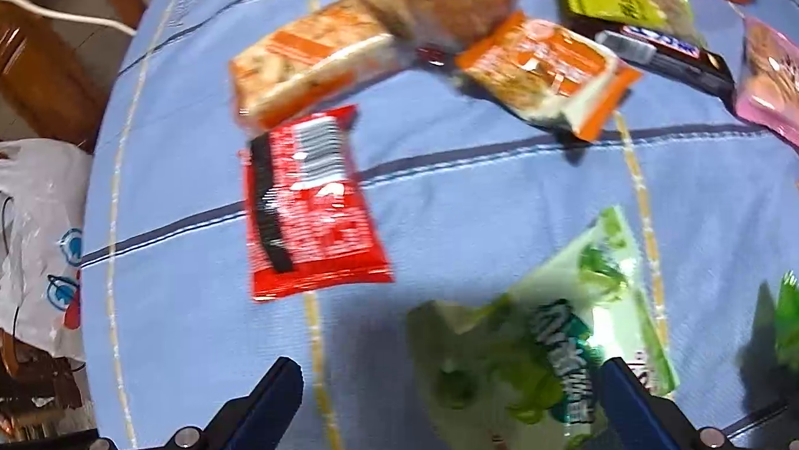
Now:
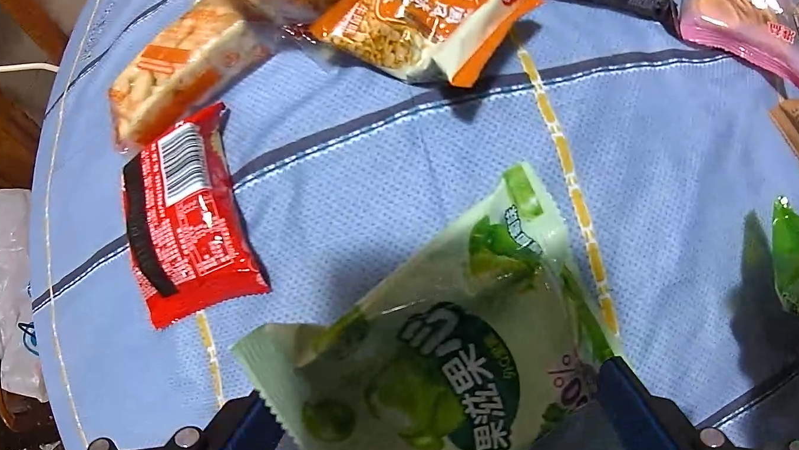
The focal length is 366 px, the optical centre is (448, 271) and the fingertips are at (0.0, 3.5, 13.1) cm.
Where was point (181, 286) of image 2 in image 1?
[302, 265]
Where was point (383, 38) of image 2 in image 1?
[516, 82]
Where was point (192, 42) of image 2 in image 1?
[334, 41]
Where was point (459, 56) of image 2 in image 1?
[584, 114]
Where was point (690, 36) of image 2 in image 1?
[743, 114]
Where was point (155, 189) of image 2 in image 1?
[287, 170]
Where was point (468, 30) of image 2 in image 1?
[591, 94]
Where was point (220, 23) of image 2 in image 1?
[363, 30]
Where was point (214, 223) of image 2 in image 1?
[352, 213]
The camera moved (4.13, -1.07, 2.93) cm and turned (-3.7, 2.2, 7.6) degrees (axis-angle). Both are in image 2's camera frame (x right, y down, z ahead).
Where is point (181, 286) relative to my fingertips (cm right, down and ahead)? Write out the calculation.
Match in image 1: (302, 265)
Lens distortion: too large to triangulate
Estimated depth ≈ 13.2 cm
Right of the camera ≈ -12.0 cm
Down from the camera ≈ 0.7 cm
Offset = (right, down, depth) - fingertips = (-12.0, 0.7, 13.2) - (0.0, 3.5, 13.1) = (-12.0, -2.8, 0.1) cm
Between the fingers? no
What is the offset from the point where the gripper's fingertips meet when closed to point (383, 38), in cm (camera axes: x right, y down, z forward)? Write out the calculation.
Match in image 1: (516, 82)
Lens distortion: too large to triangulate
Estimated depth ≈ 12.9 cm
Right of the camera ≈ -2.7 cm
Down from the camera ≈ -9.7 cm
Offset = (right, down, depth) - fingertips = (-2.7, -9.7, 12.9) - (0.0, 3.5, 13.1) = (-2.7, -13.2, -0.2) cm
Between the fingers? no
